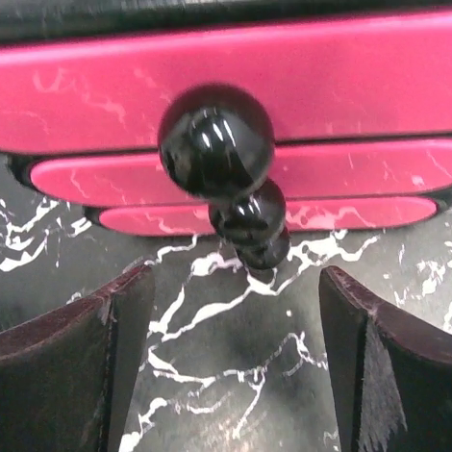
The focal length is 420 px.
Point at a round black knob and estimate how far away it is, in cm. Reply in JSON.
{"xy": [216, 153], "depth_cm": 9.9}
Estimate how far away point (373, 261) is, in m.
0.247
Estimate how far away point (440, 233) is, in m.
0.246
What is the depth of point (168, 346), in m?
0.248
